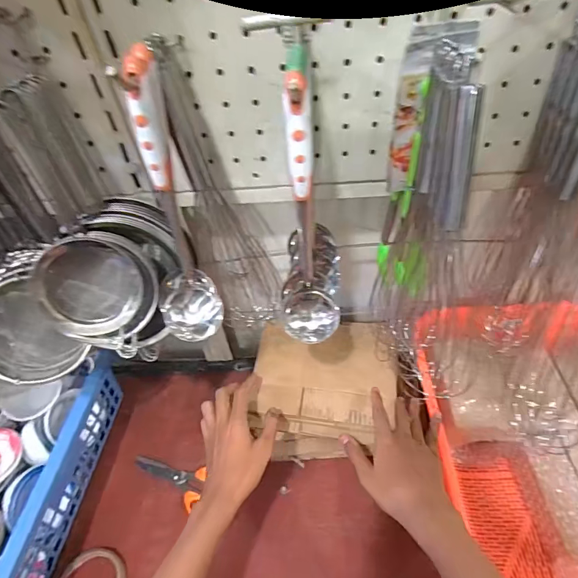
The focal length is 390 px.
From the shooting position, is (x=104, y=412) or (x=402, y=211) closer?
(x=402, y=211)

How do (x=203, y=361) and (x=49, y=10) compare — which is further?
(x=203, y=361)

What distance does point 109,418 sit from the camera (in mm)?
686

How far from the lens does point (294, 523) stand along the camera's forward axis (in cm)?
55.4

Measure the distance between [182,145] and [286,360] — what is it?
1.132 feet

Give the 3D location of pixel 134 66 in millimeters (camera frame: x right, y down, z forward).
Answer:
(-109, -157, 275)

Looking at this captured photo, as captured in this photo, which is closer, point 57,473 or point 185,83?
point 185,83

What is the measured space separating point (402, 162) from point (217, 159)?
20.1cm

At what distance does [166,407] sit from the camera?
70.2 centimetres

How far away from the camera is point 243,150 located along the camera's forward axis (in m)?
0.429

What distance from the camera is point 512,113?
0.397 metres

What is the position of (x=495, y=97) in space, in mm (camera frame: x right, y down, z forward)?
(203, -188, 385)

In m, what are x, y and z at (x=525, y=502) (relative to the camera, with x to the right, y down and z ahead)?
(0.326, 0.294, 0.540)

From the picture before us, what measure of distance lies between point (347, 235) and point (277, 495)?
40.0 centimetres

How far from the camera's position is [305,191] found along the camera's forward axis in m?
0.331

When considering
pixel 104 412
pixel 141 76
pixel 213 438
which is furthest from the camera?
pixel 104 412

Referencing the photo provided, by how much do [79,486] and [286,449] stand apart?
0.319m

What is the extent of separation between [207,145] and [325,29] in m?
0.162

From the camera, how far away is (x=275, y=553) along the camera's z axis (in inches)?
20.87

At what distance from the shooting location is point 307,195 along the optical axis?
0.336m

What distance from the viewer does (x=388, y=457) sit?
0.432m

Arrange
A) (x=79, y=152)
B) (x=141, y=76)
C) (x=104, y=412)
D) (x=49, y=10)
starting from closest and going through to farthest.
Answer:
(x=141, y=76), (x=49, y=10), (x=79, y=152), (x=104, y=412)

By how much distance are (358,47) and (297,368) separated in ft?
1.343
